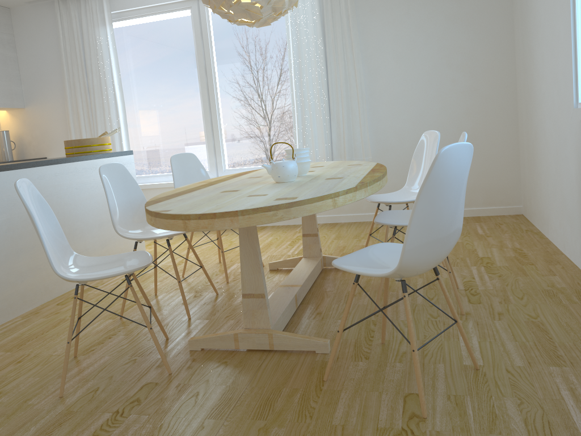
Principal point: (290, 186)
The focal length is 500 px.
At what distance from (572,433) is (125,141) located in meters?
5.06

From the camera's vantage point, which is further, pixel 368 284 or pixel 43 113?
pixel 43 113

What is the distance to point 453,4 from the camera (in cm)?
465

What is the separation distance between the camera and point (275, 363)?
2178mm

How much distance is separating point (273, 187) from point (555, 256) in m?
2.07

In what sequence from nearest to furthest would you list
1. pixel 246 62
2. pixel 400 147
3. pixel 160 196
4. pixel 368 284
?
1. pixel 160 196
2. pixel 368 284
3. pixel 400 147
4. pixel 246 62

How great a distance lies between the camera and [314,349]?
2.23 meters

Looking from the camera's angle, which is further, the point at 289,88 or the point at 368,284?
the point at 289,88

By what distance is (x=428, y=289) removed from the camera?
2.92 meters

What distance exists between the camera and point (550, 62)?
3403 millimetres

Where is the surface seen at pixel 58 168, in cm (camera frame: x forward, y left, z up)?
(359, 166, 13)

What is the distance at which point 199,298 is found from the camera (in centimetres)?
317

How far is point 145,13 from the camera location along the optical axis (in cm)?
549

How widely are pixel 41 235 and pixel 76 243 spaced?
5.98 ft

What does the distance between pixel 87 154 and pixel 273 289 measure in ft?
6.82

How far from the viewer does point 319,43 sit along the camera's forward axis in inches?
193

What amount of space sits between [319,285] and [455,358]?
122 centimetres

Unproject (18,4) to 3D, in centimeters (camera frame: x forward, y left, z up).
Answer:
(573, 311, 207)

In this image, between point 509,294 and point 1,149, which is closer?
point 509,294

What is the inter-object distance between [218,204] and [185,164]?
1.88 meters

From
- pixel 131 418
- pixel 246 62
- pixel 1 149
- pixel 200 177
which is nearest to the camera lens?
pixel 131 418

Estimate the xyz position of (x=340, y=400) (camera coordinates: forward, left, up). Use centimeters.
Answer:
(184, -18, -78)

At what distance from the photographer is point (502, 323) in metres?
2.36
